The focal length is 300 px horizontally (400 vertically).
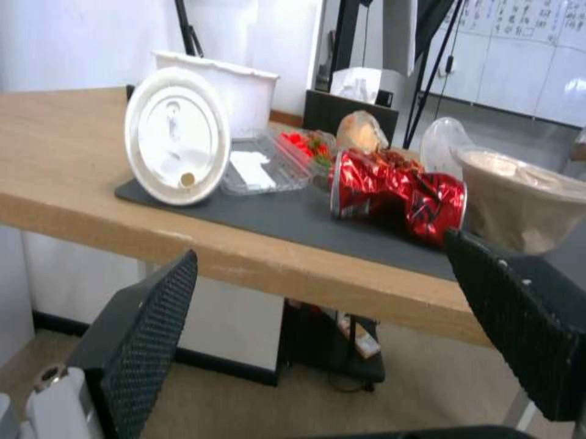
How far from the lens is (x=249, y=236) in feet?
0.79

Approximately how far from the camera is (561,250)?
0.34 meters

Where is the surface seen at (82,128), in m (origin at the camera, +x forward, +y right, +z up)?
(0.401, -0.289, 0.101)

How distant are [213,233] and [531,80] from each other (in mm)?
2985

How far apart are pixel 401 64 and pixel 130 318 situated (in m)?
1.42

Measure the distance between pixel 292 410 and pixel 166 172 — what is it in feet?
3.06

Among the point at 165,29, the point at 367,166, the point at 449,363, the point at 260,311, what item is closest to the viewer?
the point at 367,166

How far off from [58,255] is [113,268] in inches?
7.16

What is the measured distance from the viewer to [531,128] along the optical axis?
2690mm

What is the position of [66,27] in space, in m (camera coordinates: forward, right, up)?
(0.791, -0.617, 0.407)

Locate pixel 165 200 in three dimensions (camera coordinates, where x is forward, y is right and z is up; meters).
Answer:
(0.247, -0.107, 0.017)

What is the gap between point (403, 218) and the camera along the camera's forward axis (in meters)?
0.30

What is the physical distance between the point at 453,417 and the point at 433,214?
1122mm

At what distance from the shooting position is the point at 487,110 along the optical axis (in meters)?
2.67

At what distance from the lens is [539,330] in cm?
7.1

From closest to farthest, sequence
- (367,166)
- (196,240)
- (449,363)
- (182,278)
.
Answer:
1. (182,278)
2. (196,240)
3. (367,166)
4. (449,363)

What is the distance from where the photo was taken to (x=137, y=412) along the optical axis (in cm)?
7.7

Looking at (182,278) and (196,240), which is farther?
(196,240)

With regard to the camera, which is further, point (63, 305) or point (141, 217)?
point (63, 305)

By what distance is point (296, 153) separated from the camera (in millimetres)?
376

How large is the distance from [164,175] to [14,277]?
3.483ft

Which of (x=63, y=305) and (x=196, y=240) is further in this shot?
(x=63, y=305)

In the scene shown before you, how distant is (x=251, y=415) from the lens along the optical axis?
97.6 centimetres
